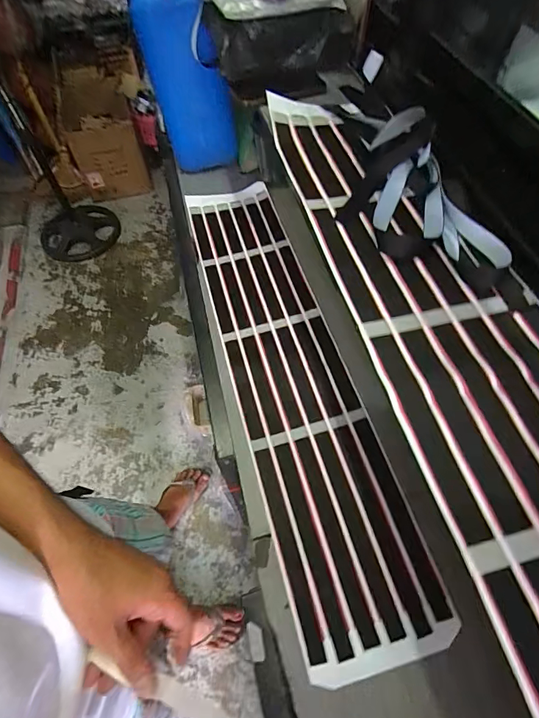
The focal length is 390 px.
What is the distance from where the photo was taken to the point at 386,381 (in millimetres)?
369

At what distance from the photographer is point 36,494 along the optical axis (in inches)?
13.79

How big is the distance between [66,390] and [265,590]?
1.385 meters

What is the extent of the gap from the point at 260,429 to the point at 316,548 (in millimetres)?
205

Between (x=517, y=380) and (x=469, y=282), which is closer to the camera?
(x=517, y=380)

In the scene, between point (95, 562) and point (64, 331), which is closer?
point (95, 562)

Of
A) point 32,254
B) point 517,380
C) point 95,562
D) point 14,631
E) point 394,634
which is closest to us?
point 14,631

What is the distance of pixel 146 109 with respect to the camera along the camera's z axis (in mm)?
2244

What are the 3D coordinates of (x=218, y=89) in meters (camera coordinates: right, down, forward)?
(-0.112, -0.594, 0.855)

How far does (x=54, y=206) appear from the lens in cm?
220.9

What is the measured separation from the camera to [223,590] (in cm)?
124.0

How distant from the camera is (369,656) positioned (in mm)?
501

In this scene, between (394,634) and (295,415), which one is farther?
(295,415)

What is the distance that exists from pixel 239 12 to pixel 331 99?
0.674ft

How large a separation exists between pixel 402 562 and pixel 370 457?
0.154 meters

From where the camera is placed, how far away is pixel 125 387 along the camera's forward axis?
162.4cm

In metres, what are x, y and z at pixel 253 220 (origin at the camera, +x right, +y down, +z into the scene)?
(-0.040, -0.353, 0.984)

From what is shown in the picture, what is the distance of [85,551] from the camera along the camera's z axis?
0.337 m

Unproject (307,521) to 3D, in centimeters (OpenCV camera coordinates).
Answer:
(6.0, 25.4, 60.5)

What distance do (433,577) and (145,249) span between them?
1952 mm

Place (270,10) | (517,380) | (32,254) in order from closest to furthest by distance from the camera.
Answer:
(517,380), (270,10), (32,254)

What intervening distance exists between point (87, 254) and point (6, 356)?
0.672 m

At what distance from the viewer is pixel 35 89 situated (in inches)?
82.89
